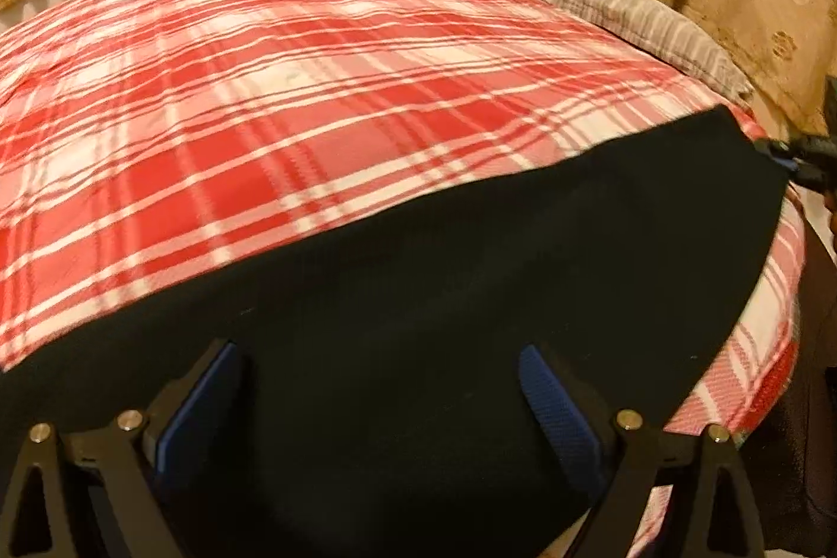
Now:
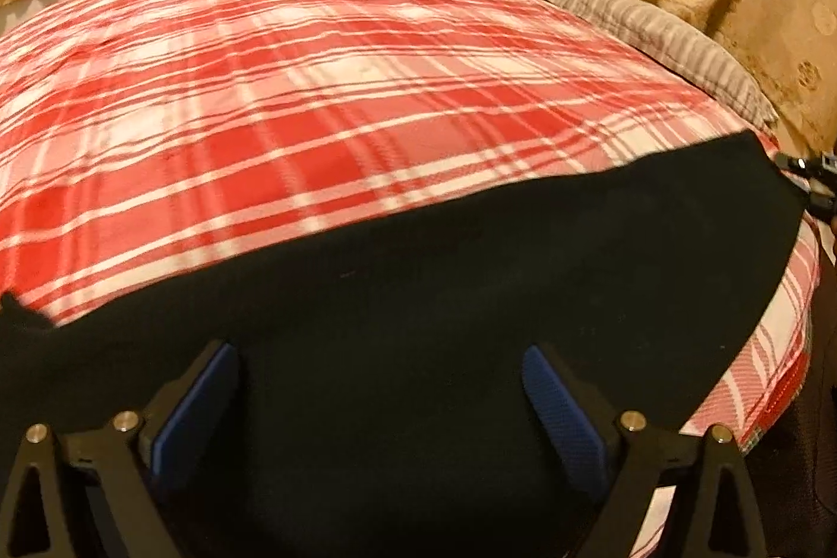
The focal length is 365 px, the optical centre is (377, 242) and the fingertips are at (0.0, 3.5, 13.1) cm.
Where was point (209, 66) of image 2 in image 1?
[143, 86]
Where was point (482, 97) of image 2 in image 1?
[418, 92]
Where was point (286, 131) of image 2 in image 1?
[204, 153]
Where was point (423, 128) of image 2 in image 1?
[345, 135]
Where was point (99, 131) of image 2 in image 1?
[39, 166]
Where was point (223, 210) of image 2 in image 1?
[140, 245]
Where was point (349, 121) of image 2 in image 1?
[269, 135]
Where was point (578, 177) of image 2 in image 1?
[525, 174]
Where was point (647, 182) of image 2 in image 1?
[610, 170]
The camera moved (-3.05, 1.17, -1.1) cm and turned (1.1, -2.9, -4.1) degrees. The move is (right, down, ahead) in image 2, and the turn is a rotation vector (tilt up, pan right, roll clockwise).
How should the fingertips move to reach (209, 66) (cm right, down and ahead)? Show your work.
Same point in image 1: (143, 86)
Lens distortion: too large to triangulate
Depth ≈ 25.8 cm
Right of the camera ≈ -14.1 cm
Down from the camera ≈ -14.8 cm
From the fingertips = (right, down, depth) - fingertips = (-14.1, -14.8, 25.8) - (0.0, 3.5, 13.1) = (-14.1, -18.3, 12.7) cm
Between the fingers? no
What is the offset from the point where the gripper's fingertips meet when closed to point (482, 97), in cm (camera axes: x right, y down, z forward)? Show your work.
Same point in image 1: (418, 92)
Lens distortion: too large to triangulate
Depth ≈ 25.1 cm
Right of the camera ≈ 8.0 cm
Down from the camera ≈ -10.9 cm
From the fingertips = (right, down, depth) - fingertips = (8.0, -10.9, 25.1) - (0.0, 3.5, 13.1) = (8.0, -14.4, 12.0) cm
Between the fingers? no
